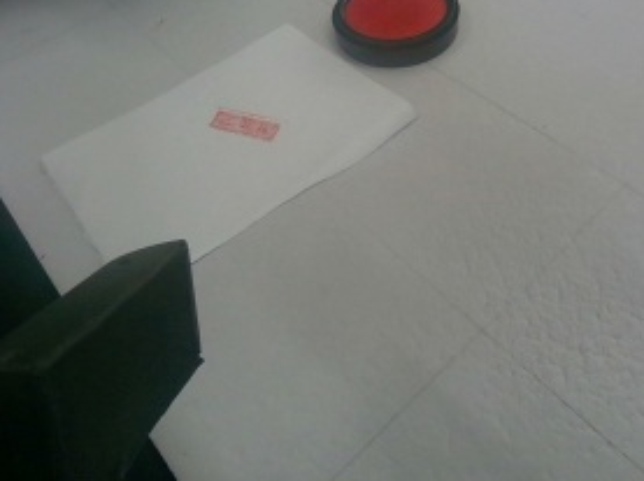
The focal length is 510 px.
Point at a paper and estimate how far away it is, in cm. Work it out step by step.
Position in the image: (189, 166)
Endpoints: (84, 226), (362, 75)
Size in the image = sqrt((362 - 84)**2 + (226 - 75)**2) = 316 px
Real size ~ 14.9 cm
Depth = focal length * real size / size in the image = 510 * 14.9 / 316 = 24.0 cm
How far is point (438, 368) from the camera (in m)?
0.177
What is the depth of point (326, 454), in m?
0.165
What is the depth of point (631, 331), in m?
0.180
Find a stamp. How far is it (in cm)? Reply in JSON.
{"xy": [254, 126], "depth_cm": 24.8}
